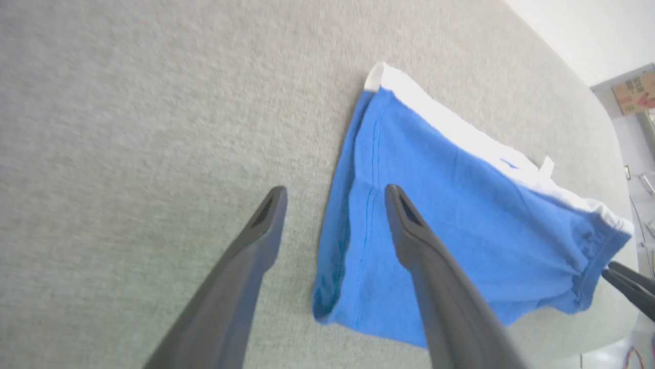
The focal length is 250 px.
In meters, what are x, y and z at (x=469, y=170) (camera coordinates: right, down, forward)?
(0.109, -0.003, 0.188)

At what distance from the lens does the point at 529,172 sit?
0.226 metres

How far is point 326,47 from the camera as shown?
16.2cm

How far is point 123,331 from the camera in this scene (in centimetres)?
10.8

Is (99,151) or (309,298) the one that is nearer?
(99,151)

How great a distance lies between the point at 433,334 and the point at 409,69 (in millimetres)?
183

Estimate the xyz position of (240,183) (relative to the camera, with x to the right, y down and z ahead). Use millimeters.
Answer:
(-45, 4, 131)

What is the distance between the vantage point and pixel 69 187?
102 millimetres

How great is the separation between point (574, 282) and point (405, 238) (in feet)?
0.944

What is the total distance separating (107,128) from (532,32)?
0.490 m

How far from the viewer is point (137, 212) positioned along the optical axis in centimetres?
11.2

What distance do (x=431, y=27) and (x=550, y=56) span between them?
0.930 feet

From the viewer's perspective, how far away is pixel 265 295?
13.4cm

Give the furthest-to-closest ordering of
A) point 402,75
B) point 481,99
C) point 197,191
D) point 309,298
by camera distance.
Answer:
point 481,99 > point 402,75 > point 309,298 > point 197,191

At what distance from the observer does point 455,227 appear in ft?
0.594

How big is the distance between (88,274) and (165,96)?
0.087 m

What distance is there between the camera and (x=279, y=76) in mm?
146

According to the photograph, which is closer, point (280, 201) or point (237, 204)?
point (280, 201)

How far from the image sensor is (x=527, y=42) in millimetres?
321

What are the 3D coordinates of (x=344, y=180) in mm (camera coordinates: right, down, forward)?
(11, 4, 155)

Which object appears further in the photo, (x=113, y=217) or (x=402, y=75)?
(x=402, y=75)

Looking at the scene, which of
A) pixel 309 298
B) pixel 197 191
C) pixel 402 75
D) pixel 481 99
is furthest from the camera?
pixel 481 99

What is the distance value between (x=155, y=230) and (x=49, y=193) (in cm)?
4.3
